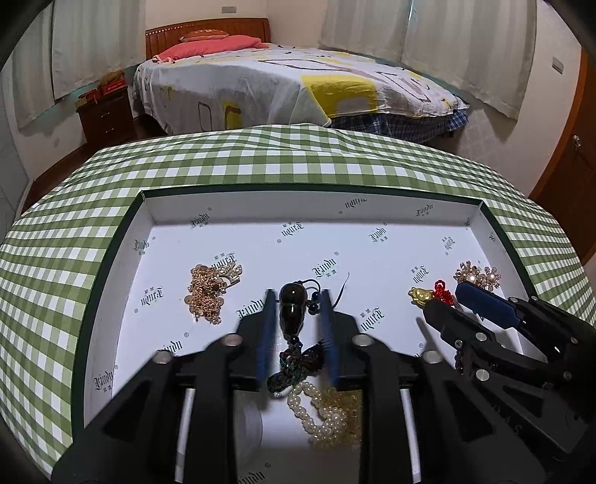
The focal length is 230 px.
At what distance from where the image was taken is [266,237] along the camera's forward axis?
17.6 cm

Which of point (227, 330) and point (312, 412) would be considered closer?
point (312, 412)

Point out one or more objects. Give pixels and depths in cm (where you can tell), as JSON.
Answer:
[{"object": "bed", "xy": [291, 86], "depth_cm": 33.9}, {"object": "nightstand", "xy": [106, 115]}, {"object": "green checked cloth", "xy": [261, 160], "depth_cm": 23.8}, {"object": "gold chain", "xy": [209, 289]}, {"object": "dark gourd pendant", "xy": [292, 309], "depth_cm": 12.7}, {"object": "pearl strand", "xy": [328, 413]}]

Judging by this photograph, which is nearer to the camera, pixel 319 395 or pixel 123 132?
pixel 319 395

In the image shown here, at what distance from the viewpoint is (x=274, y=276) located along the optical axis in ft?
0.506

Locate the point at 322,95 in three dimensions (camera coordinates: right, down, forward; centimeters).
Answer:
(4.3, -26.0, 35.4)

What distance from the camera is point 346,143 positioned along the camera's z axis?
326mm

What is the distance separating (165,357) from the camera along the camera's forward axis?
0.063m

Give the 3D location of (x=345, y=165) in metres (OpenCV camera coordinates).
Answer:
(0.051, -0.081, 0.237)

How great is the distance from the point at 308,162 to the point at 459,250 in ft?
0.596

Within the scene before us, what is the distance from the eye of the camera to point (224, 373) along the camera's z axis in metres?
0.061

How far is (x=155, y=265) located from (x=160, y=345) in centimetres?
6.3

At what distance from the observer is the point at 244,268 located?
0.156 meters

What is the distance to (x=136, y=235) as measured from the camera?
0.486 ft

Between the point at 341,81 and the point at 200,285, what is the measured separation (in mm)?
436

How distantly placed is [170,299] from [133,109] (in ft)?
7.490

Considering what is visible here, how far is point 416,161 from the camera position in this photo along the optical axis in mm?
336

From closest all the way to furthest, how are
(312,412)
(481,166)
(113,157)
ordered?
(312,412), (113,157), (481,166)
